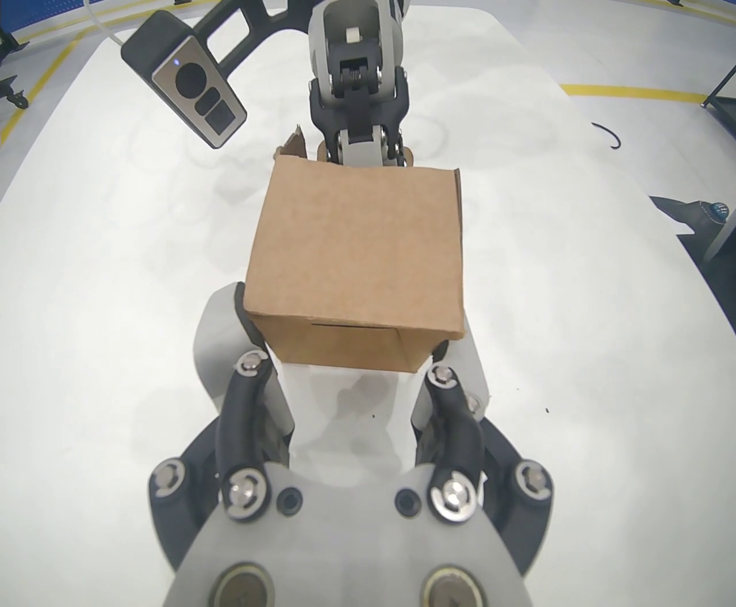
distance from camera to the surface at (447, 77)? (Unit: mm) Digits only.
300
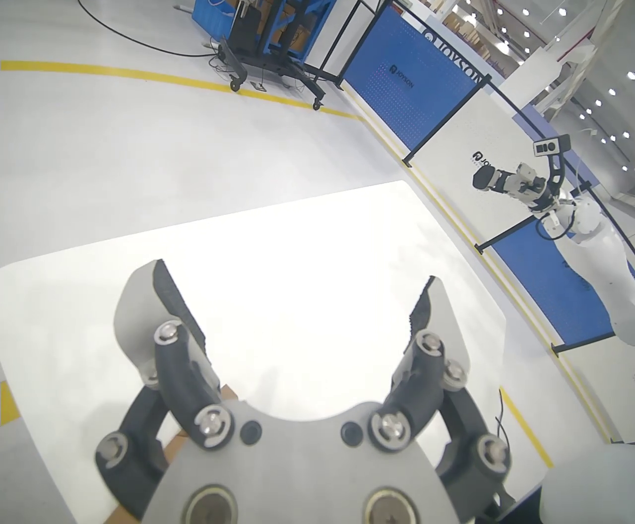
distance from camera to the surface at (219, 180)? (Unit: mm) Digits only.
1234
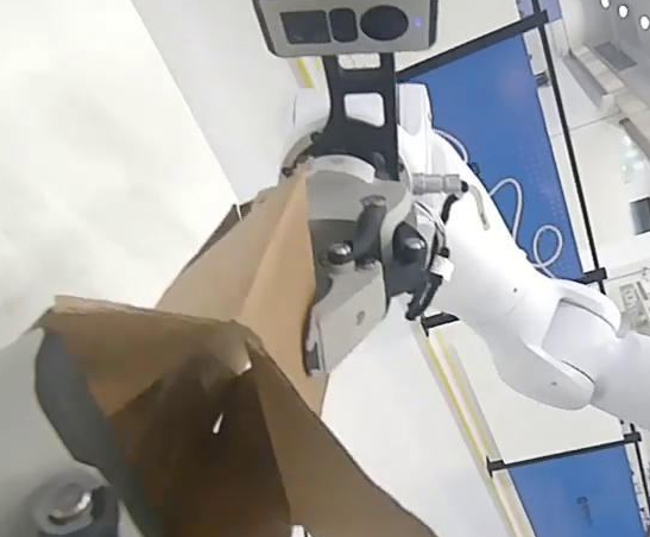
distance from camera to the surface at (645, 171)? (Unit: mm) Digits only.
5767
